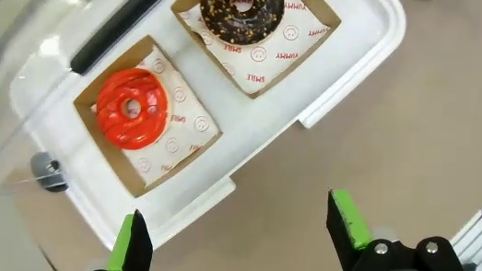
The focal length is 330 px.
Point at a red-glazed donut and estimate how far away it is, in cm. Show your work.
Location: (128, 132)
Opposite edges: (132, 69), (132, 149)
Span in the image = 149 − 69 = 80 px
Physical span ≈ 9.2 cm
Distance = focal length × physical span / span in the image = 330 × 9.2 / 80 = 37.9 cm
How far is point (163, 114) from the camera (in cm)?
37.1
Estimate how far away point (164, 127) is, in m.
0.38
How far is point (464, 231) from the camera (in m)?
0.45
